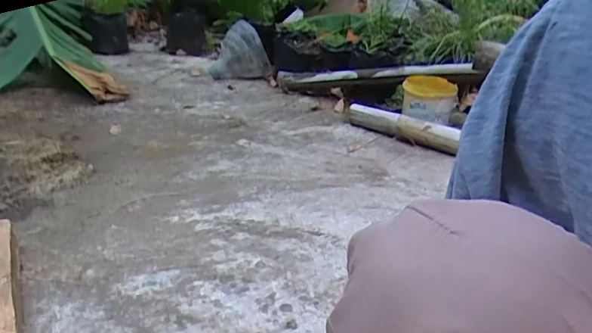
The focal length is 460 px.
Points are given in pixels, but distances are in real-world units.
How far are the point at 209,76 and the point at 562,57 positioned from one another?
5.608 feet

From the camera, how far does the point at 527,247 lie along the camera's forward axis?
0.16 meters

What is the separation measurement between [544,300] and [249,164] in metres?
1.09

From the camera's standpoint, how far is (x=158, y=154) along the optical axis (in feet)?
4.11

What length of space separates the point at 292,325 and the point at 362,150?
0.73 metres

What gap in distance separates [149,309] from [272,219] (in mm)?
336

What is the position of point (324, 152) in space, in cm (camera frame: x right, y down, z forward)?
(8.2, -4.0, 133.6)

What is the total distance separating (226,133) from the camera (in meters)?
1.37

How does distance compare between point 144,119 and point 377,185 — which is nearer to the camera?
point 377,185

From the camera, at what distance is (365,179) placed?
1.19 meters

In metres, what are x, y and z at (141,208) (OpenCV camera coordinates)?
(-0.328, 0.089, 0.985)

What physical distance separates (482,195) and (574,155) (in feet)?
0.20

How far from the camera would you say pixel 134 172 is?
3.669ft

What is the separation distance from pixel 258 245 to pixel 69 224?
1.232 feet

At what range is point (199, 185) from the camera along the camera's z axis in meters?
1.11

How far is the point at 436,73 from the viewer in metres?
1.56

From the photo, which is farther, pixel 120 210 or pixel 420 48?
pixel 420 48

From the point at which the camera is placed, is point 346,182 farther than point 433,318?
Yes

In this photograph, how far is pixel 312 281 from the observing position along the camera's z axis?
0.82 metres

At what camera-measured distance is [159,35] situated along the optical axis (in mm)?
2057

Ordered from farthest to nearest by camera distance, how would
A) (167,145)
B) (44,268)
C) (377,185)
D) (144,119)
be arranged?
(144,119) → (167,145) → (377,185) → (44,268)

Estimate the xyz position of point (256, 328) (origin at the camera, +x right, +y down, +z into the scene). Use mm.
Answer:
(-61, 247, 712)

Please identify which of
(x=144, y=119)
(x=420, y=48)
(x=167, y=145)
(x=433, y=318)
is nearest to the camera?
(x=433, y=318)
